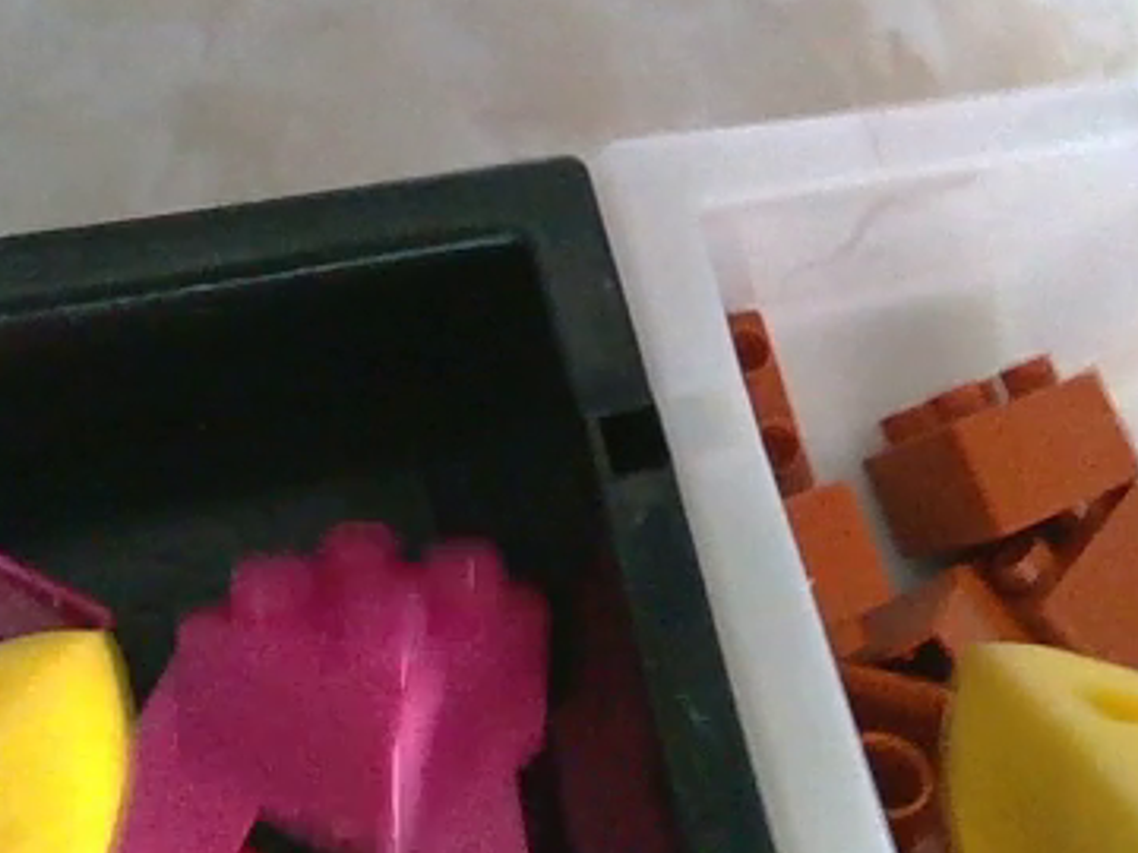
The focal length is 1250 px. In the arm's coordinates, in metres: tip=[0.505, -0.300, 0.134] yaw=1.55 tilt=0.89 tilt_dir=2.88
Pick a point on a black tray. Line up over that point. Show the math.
Black tray: at (150, 399)
Where the gripper would land: (370, 732)
Offset right in the picture ≈ -0.032 m
Offset up in the picture ≈ 0.040 m
Picture right, in the arm's axes = (cos(yaw), sin(yaw)) = (cos(1.55), sin(1.55)) = (0.021, 1.000)
Picture up, in the arm's axes = (-sin(yaw), cos(yaw)) = (-1.000, 0.021)
Move = offset right × picture right + offset up × picture up = -0.032 × (0.021, 1.000) + 0.040 × (-1.000, 0.021) = (-0.041, -0.031) m
Target = tip + move = (0.505, -0.300) + (-0.041, -0.031) = (0.464, -0.331) m
Distance to move = √((-0.041)² + (-0.031)²) = 0.051 m
Lined up to begin with (within 0.02 m)? 0.051 ≥ 0.02, so no
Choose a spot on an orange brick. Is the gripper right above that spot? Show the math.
Orange brick: at (994, 475)
Where the gripper would land: (370, 732)
Offset right in the picture ≈ 0.098 m
Offset up in the picture ≈ 0.040 m
Picture right, in the arm's axes = (cos(yaw), sin(yaw)) = (cos(1.55), sin(1.55)) = (0.021, 1.000)
Picture up, in the arm's axes = (-sin(yaw), cos(yaw)) = (-1.000, 0.021)
Move = offset right × picture right + offset up × picture up = 0.098 × (0.021, 1.000) + 0.040 × (-1.000, 0.021) = (-0.038, 0.099) m
Target = tip + move = (0.505, -0.300) + (-0.038, 0.099) = (0.467, -0.201) m
Distance to move = √((-0.038)² + 0.099²) = 0.106 m
Lined up (within 0.02 m)? 0.106 ≥ 0.02, so no
